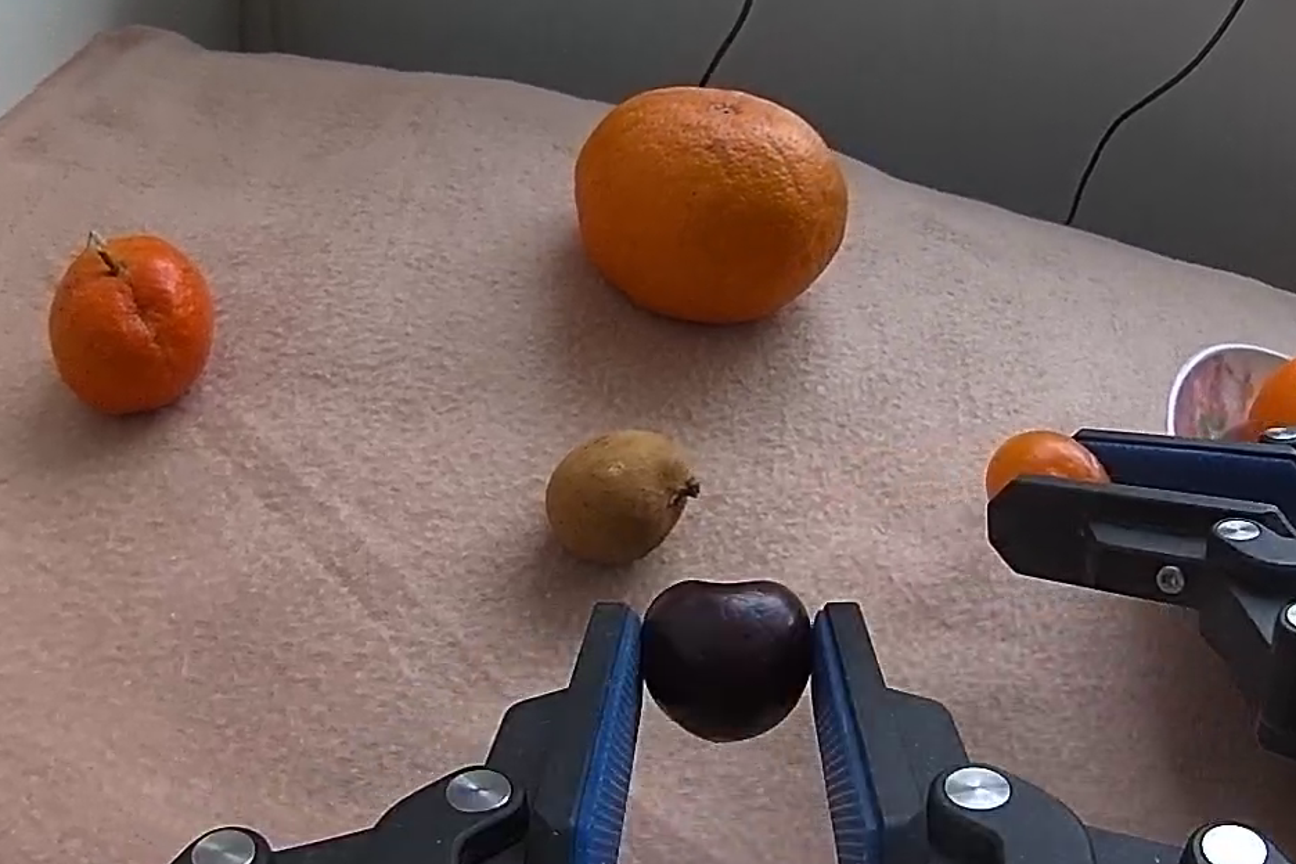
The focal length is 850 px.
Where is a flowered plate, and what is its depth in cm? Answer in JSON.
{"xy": [1209, 384], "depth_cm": 23.8}
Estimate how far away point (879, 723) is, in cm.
9.1
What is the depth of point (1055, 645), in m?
0.189
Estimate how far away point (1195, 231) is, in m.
0.508
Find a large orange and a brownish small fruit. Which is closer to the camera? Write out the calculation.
Large orange: at (711, 204), depth ≈ 19.9 cm
Brownish small fruit: at (616, 497), depth ≈ 16.1 cm
Comparison: 16.1 < 19.9
Closer: brownish small fruit
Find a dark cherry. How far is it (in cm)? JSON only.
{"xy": [727, 661], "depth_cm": 11.2}
